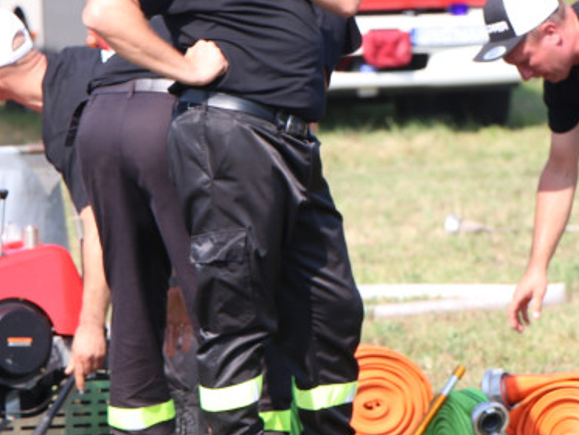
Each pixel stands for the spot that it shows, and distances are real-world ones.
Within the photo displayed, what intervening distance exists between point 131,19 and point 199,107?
37cm

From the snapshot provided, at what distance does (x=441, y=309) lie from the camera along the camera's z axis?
57.1 feet

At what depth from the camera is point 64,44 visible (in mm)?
32295

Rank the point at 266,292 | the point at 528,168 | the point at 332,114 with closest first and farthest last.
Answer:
the point at 266,292, the point at 528,168, the point at 332,114

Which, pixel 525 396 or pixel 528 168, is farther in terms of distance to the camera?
pixel 528 168

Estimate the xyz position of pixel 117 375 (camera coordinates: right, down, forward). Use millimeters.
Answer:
(-525, 480, 12058)

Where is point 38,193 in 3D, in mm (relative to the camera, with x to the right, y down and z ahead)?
(-1001, -96, 15746)

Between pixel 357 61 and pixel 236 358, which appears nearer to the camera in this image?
pixel 236 358

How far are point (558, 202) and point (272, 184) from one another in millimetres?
1739

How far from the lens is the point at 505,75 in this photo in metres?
29.0

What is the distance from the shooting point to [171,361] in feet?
43.3

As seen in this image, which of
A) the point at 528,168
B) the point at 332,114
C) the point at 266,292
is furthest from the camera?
the point at 332,114

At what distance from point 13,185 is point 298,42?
4582 mm

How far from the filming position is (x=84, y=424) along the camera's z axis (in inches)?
506

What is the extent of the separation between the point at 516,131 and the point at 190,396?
17.6m

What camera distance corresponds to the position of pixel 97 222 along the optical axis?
12.1 m

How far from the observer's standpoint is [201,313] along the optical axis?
11.1 meters

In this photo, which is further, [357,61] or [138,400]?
[357,61]

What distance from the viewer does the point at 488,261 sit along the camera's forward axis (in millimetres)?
19990

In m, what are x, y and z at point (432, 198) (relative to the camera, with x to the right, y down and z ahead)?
(0.87, -0.12, 24.10)

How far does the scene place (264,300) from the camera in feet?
36.2

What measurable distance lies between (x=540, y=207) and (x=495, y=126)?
18625 mm

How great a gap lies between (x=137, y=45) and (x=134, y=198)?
45.0 inches
